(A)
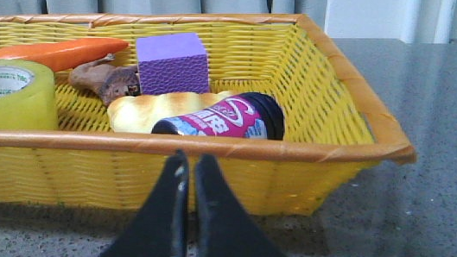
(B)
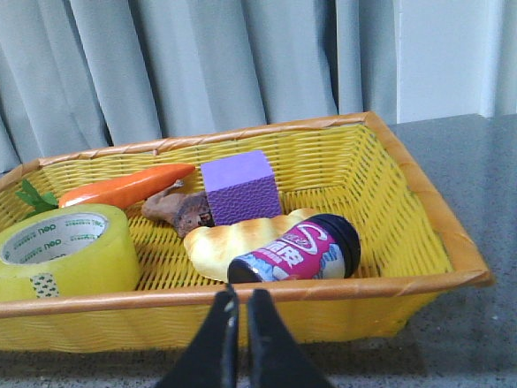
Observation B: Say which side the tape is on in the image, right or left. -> left
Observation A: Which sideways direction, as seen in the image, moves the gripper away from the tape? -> right
